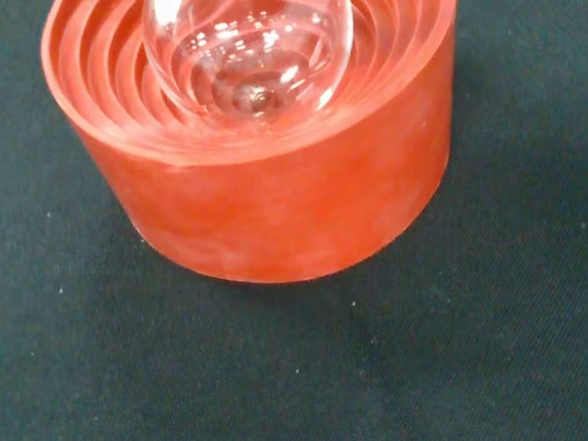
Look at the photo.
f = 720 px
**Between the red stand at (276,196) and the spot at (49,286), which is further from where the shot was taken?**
The spot at (49,286).

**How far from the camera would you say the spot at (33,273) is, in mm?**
190 mm.

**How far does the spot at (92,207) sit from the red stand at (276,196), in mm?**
74 mm.

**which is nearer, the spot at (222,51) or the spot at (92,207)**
The spot at (222,51).

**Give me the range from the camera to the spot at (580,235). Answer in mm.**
173 mm.

